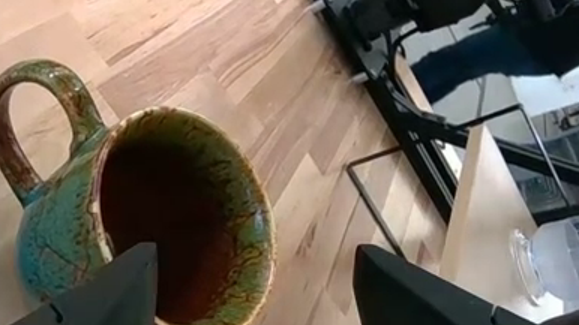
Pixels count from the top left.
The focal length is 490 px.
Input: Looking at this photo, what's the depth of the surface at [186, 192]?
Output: The depth is 25.2 cm.
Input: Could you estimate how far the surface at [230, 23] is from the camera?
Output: I'd estimate 47.1 cm.
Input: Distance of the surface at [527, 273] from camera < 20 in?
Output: yes
